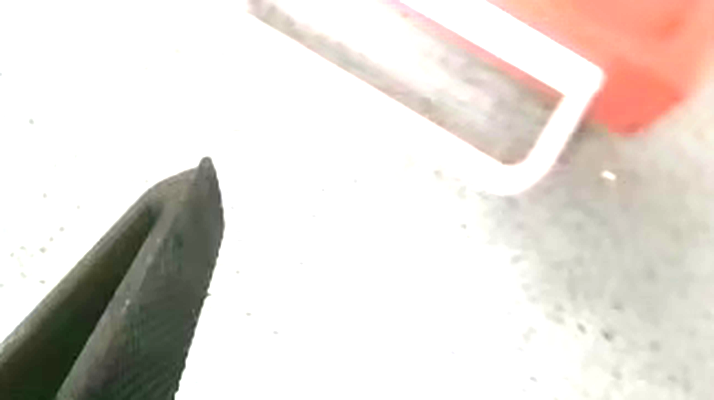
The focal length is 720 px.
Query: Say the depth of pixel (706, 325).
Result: ~28.9 cm
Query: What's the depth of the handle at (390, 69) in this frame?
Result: ~31.5 cm
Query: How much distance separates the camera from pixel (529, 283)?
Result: ~29.8 cm
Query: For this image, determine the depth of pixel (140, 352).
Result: ~9.2 cm
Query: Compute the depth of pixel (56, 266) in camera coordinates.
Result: ~31.6 cm
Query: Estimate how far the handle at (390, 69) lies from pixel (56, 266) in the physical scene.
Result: ~16.5 cm
